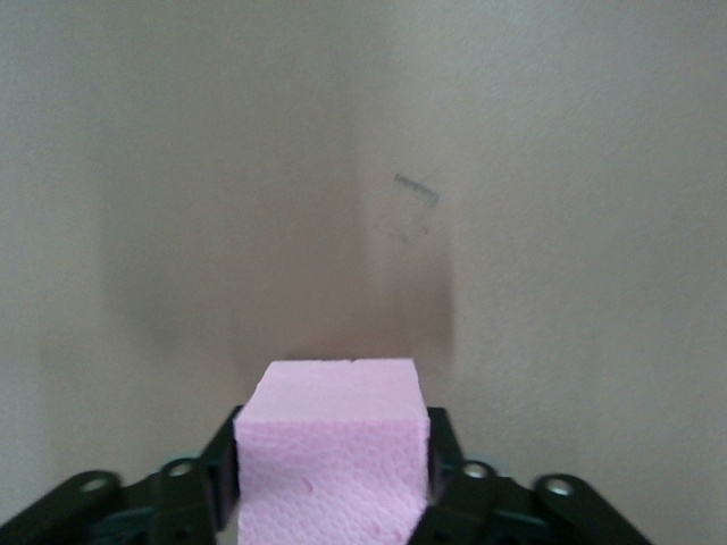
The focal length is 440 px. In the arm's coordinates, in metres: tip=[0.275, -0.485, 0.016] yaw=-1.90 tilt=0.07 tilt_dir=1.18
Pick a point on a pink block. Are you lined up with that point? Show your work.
Pink block: pixel (332, 436)
Where the gripper would land: (339, 443)
Gap right in the image ≈ 0.003 m
Gap up in the image ≈ 0.021 m
Image right, in the arm's axes = (cos(yaw), sin(yaw)) = (cos(-1.90), sin(-1.90)) = (-0.323, -0.946)
Image up, in the arm's axes = (-sin(yaw), cos(yaw)) = (0.946, -0.323)
Move = gap right × image right + gap up × image up = 0.003 × (-0.323, -0.946) + 0.021 × (0.946, -0.323) = (0.019, -0.010) m
New position = tip + move = (0.275, -0.485) + (0.019, -0.010) = (0.294, -0.495) m
Length of the move = √(0.019² + (-0.010)²) = 0.021 m
Lined up (within 0.02 m)? 0.021 ≥ 0.02, so no
